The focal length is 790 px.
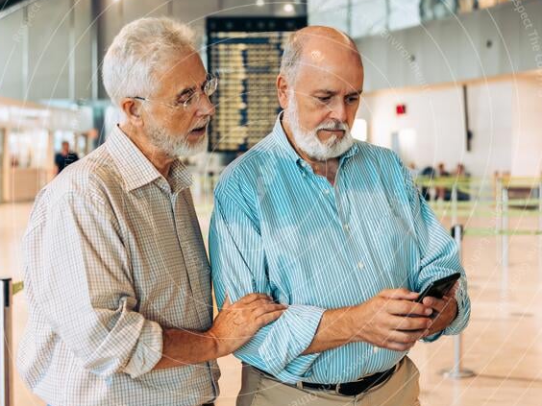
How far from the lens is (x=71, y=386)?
5.86 ft

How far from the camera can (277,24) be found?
3.58 m

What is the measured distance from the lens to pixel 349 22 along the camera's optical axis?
9.34 feet

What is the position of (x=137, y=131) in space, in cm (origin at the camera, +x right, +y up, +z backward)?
(-31, 17, -186)

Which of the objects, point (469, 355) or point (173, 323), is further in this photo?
point (469, 355)

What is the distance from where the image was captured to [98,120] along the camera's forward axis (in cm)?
1152

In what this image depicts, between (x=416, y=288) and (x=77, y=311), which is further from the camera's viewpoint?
(x=416, y=288)

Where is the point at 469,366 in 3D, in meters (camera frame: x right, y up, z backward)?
(1.28, -1.06, -5.12)

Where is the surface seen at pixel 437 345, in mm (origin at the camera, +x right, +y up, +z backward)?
(1196, -1020, -5690)

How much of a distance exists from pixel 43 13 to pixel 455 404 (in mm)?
3426

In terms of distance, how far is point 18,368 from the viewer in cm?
185

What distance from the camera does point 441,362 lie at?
520cm

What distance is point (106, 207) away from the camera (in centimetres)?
169

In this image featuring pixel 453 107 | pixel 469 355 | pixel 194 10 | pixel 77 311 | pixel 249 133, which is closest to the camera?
pixel 77 311

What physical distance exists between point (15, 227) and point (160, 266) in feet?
49.0

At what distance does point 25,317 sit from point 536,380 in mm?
4063

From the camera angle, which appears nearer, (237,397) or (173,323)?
(173,323)

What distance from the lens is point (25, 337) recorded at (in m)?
1.86

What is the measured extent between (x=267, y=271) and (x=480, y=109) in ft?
64.5

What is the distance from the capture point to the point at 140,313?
1753 mm

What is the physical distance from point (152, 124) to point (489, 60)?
58.1ft

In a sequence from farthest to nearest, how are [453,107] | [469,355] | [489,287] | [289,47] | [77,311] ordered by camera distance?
[453,107], [489,287], [469,355], [289,47], [77,311]

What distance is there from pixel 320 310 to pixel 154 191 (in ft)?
1.56
